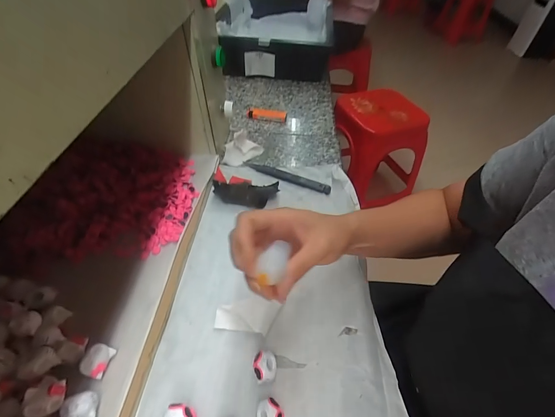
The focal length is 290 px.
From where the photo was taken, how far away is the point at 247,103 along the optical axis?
644 mm

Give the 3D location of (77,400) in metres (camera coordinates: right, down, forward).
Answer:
(-0.158, 0.152, 0.232)

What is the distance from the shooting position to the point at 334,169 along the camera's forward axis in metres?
0.47

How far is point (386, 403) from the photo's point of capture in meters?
0.26

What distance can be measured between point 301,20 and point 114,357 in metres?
1.09

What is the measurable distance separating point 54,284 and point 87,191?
11.9cm

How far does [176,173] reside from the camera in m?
0.42

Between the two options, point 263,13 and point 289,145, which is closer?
point 289,145

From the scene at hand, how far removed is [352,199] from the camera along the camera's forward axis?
427 mm

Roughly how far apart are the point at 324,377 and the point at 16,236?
0.36 m

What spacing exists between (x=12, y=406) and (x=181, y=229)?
0.676ft

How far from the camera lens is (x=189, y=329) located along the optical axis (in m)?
0.30

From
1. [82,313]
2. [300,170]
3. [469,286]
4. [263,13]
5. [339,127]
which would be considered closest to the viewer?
[469,286]

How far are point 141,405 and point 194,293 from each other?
0.354 feet

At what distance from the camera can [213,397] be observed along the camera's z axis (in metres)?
0.26

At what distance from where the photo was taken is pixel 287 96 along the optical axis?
665 millimetres

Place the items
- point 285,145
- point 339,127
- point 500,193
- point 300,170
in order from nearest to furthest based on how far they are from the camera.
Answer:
point 500,193
point 300,170
point 285,145
point 339,127

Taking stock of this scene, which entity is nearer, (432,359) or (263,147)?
(432,359)

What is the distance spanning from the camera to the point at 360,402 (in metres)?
0.26

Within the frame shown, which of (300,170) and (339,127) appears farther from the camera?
(339,127)

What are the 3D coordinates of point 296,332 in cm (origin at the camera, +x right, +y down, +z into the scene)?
(2.0, 12.6, 29.4)

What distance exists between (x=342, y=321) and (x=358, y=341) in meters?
0.02

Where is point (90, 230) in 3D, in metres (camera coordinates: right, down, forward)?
(-0.223, 0.026, 0.353)
